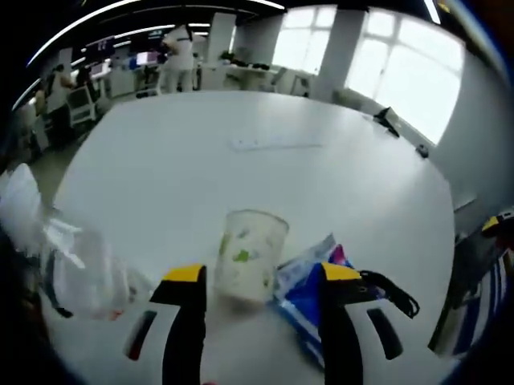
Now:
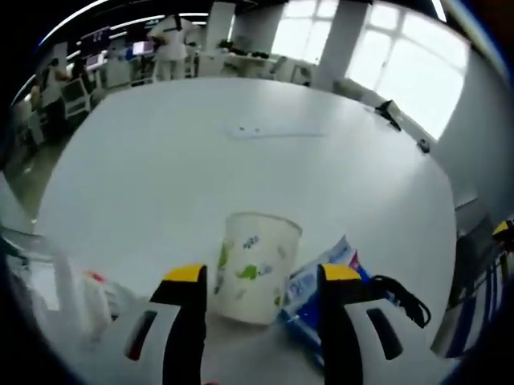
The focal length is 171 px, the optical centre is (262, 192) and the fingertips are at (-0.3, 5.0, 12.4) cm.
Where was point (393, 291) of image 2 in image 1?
[382, 287]
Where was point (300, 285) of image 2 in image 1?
[290, 274]
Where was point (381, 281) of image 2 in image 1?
[368, 276]
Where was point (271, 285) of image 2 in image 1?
[261, 268]
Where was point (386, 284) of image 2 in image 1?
[375, 280]
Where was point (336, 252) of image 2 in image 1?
[322, 247]
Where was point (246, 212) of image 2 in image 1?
[243, 209]
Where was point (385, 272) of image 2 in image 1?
[376, 269]
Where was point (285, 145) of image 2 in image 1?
[283, 155]
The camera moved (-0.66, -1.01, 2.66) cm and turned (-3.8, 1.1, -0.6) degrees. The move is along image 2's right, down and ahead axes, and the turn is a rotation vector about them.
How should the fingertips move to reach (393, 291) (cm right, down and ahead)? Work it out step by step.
Same point in image 1: (382, 287)
Lens distortion: too large to triangulate
Estimated depth ≈ 14.8 cm
Right of the camera ≈ 17.5 cm
Down from the camera ≈ 13.3 cm
From the fingertips = (right, down, depth) - fingertips = (17.5, 13.3, 14.8) - (-0.3, 5.0, 12.4) = (17.8, 8.3, 2.4) cm
Between the fingers? no
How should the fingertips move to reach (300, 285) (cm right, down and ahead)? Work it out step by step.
Same point in image 1: (290, 274)
Lens distortion: too large to triangulate
Estimated depth ≈ 13.1 cm
Right of the camera ≈ 3.3 cm
Down from the camera ≈ 8.1 cm
From the fingertips = (right, down, depth) - fingertips = (3.3, 8.1, 13.1) - (-0.3, 5.0, 12.4) = (3.6, 3.1, 0.7) cm
Between the fingers? no
